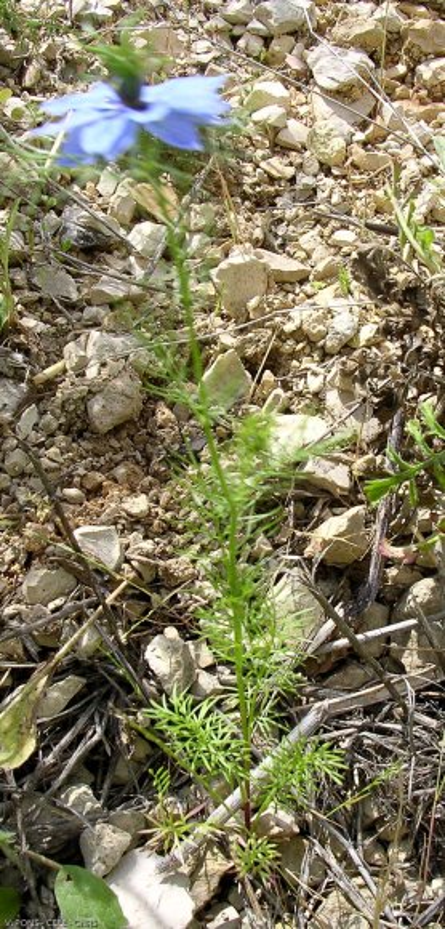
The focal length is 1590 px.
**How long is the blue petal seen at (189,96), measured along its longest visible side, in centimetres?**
2.0 cm or so.

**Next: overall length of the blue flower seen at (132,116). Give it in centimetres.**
Roughly 4.3 cm at its longest.

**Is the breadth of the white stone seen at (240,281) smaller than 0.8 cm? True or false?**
False

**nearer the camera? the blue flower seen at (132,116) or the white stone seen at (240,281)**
The closer one is the blue flower.

